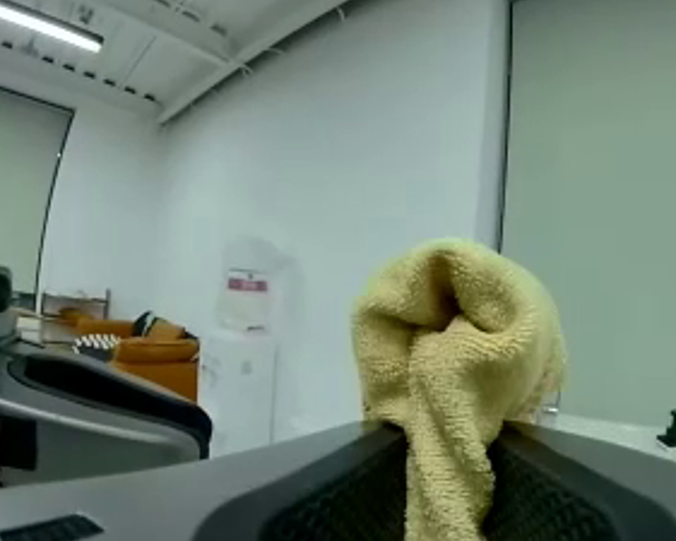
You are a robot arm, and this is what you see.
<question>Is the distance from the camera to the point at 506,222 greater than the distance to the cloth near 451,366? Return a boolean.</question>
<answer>True</answer>
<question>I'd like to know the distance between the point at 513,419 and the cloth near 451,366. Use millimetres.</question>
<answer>I get 28mm.</answer>
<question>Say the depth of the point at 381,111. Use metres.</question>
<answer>Around 1.612m.</answer>
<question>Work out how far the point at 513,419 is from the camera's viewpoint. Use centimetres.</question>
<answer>The camera is 9.1cm from the point at 513,419.</answer>
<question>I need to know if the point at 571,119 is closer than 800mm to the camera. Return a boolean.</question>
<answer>False</answer>
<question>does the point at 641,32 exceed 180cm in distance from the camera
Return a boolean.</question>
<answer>False</answer>
